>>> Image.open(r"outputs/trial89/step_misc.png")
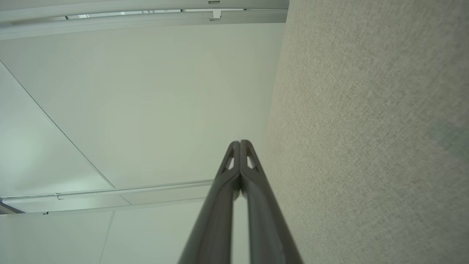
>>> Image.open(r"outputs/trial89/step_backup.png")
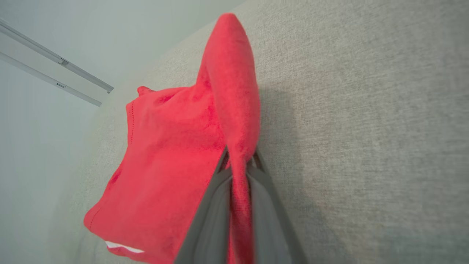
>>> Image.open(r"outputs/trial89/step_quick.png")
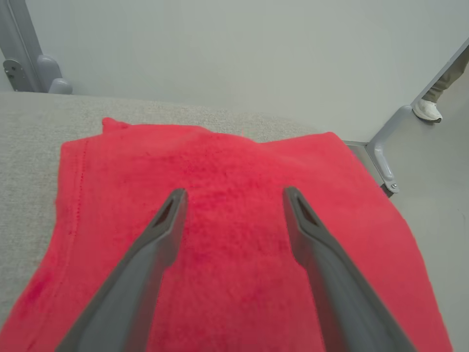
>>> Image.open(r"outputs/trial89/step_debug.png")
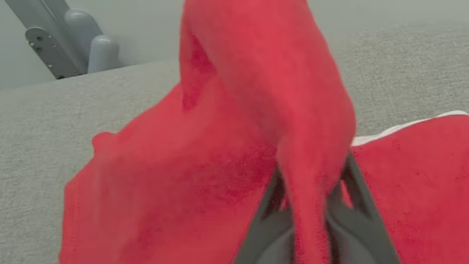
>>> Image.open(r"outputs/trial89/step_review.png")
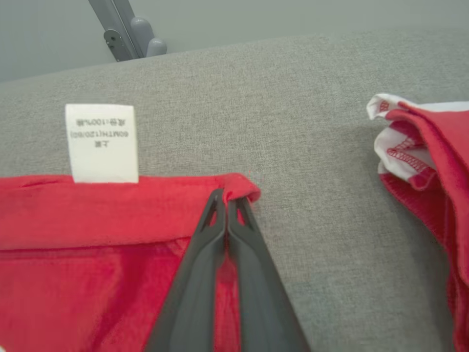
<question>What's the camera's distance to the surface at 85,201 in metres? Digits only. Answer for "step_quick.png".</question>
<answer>0.141</answer>
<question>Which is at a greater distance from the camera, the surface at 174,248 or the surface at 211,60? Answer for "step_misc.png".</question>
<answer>surface at 174,248</answer>
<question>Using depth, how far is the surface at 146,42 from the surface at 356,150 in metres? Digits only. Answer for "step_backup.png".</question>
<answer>0.898</answer>
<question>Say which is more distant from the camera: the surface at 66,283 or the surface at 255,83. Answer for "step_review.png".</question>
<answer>surface at 255,83</answer>
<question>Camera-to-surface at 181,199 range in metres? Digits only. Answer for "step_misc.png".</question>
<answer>1.267</answer>
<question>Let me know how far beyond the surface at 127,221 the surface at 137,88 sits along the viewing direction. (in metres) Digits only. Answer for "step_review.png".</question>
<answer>0.074</answer>
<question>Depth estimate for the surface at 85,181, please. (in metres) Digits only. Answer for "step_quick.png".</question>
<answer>0.150</answer>
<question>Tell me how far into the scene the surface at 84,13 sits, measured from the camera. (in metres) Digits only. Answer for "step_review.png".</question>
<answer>0.446</answer>
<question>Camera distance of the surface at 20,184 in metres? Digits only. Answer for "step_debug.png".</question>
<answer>0.296</answer>
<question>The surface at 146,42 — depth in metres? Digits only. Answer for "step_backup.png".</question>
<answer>0.775</answer>
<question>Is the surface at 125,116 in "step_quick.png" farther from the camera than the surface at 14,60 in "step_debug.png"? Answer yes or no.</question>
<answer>no</answer>
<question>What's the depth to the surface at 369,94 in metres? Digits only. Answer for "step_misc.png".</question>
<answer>0.146</answer>
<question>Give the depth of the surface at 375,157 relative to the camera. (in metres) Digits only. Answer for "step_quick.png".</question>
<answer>0.899</answer>
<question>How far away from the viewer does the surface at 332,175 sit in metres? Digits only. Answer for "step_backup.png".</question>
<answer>0.109</answer>
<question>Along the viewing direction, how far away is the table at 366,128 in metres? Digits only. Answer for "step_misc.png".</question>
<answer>0.152</answer>
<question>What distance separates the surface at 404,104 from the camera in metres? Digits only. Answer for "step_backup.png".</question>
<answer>0.102</answer>
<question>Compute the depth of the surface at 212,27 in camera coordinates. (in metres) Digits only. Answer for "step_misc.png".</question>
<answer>0.618</answer>
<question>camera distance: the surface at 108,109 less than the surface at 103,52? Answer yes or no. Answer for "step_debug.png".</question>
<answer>yes</answer>
